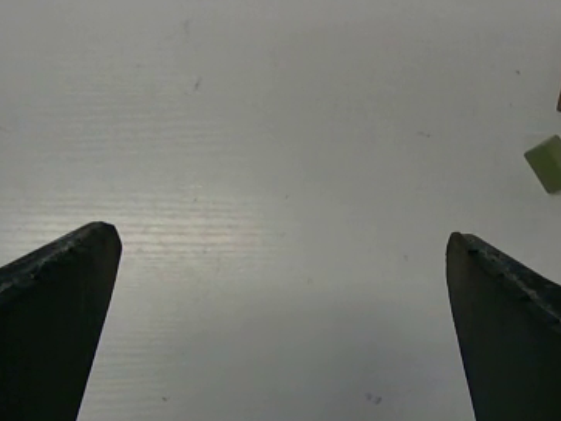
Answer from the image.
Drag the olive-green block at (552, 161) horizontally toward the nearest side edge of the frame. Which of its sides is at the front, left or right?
right
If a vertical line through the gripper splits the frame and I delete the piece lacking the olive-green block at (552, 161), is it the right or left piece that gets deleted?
left
